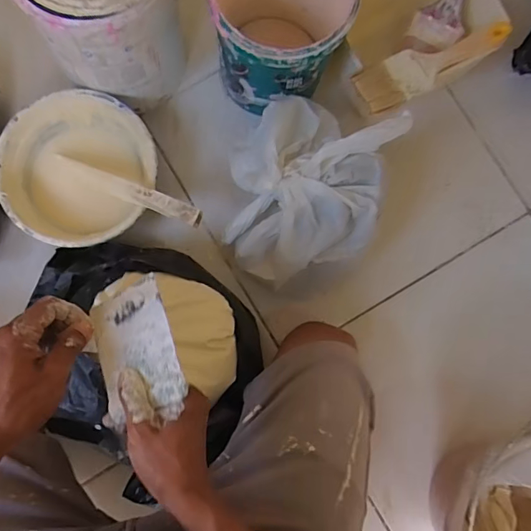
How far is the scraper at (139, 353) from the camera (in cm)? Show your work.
Endpoints: (114, 293), (156, 426)
Real span ≈ 11.7 cm
Apparent span = sqrt((156 - 114)^2 + (426 - 293)^2) = 139 px
Focal length ≈ 450 px
Distance = focal length * real span / apparent span = 450 * 11.7 / 139 = 37.9 cm
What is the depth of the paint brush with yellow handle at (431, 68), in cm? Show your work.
Endpoints: (359, 99), (510, 23)
Real span ≈ 20.8 cm
Apparent span = sqrt((510 - 359)^2 + (99 - 23)^2) = 169 px
Distance = focal length * real span / apparent span = 450 * 20.8 / 169 = 55.4 cm
